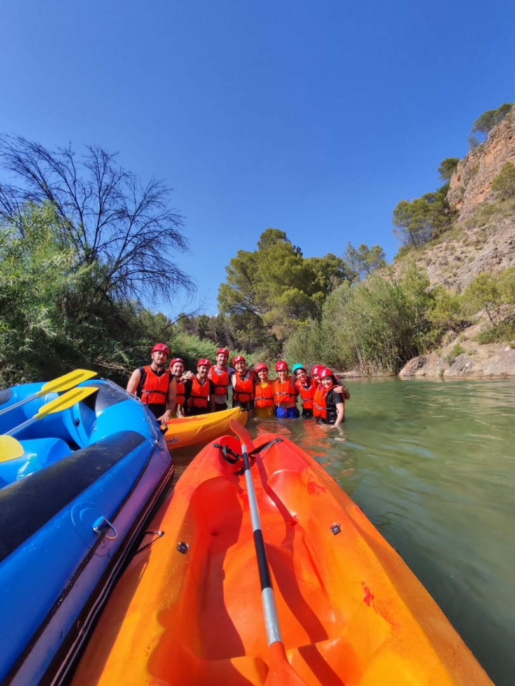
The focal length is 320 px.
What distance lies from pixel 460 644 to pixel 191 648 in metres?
0.91

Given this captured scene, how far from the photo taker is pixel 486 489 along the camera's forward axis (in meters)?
2.63

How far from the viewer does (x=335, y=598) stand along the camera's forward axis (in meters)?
1.36

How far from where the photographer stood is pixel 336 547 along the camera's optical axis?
1443 millimetres

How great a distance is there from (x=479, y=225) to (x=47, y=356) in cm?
2935

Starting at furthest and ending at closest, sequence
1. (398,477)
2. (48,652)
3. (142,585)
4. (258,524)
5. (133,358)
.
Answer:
(133,358)
(398,477)
(258,524)
(142,585)
(48,652)

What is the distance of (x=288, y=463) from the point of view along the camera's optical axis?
8.29 ft

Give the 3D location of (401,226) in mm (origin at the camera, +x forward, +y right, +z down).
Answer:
(36094, 16144, -13079)

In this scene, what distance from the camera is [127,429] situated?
8.38ft

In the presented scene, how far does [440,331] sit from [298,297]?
1179 centimetres

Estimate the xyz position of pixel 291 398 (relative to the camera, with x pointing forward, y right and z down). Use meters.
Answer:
(6.25, 0.66, 1.08)

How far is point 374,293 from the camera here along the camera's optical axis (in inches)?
590

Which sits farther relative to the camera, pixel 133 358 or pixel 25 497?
pixel 133 358

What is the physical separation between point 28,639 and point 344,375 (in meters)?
16.0

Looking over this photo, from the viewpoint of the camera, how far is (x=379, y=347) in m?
14.8

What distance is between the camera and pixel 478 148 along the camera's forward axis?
107 feet

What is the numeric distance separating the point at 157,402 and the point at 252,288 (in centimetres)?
2316

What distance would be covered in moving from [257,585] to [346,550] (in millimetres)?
448

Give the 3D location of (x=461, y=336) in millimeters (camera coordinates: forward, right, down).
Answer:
(12797, 8124, -265)

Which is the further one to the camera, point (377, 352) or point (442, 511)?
point (377, 352)

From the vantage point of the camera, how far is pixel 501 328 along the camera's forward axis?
1109 centimetres

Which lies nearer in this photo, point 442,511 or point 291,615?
point 291,615

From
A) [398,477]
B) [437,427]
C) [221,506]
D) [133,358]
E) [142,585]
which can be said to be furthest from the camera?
[133,358]
